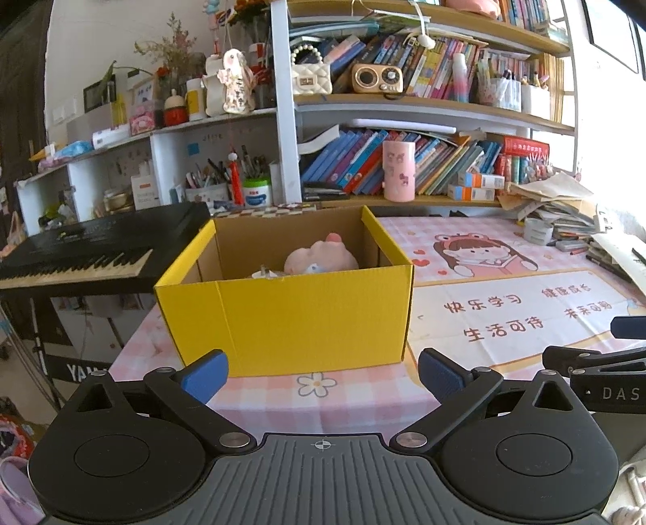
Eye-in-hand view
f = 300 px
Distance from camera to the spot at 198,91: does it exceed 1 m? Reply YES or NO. NO
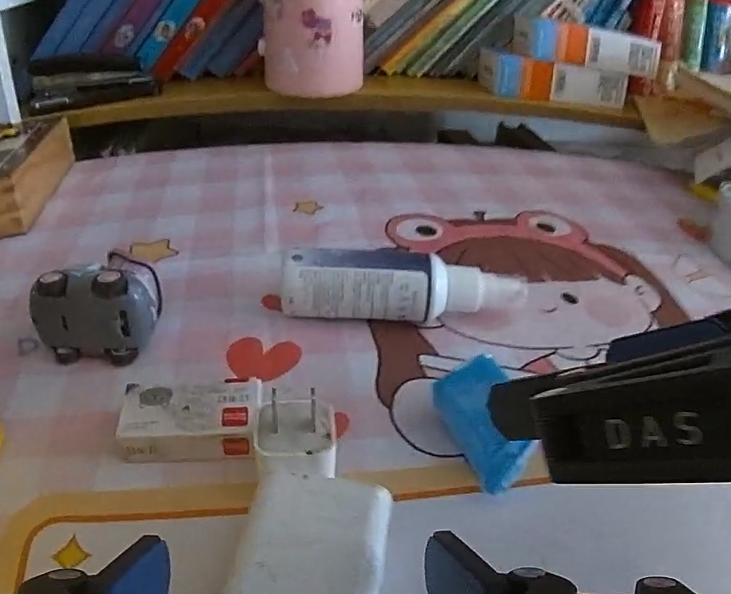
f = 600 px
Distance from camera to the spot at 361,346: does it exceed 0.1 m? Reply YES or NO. YES
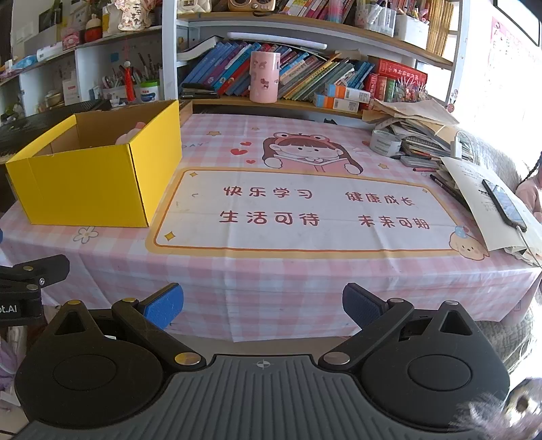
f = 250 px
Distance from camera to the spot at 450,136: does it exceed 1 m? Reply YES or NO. NO
